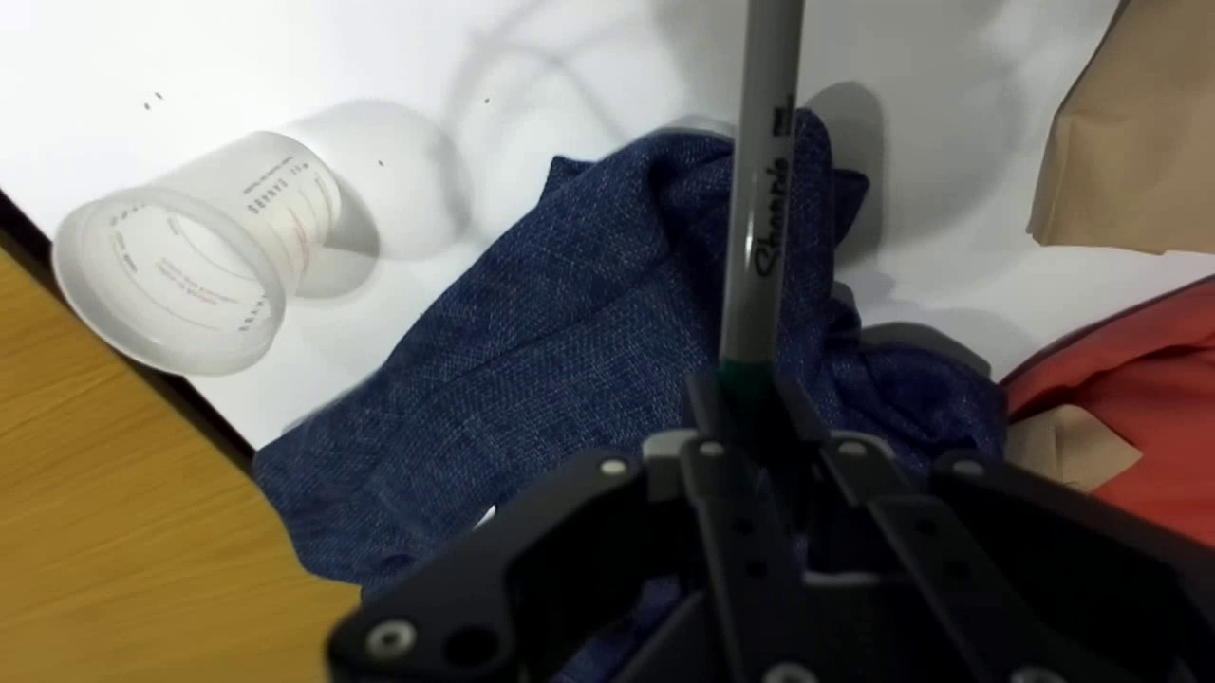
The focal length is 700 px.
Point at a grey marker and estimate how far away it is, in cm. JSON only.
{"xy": [761, 188], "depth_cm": 14.7}
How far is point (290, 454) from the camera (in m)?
0.408
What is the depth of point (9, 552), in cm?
61.9
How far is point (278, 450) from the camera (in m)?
0.413
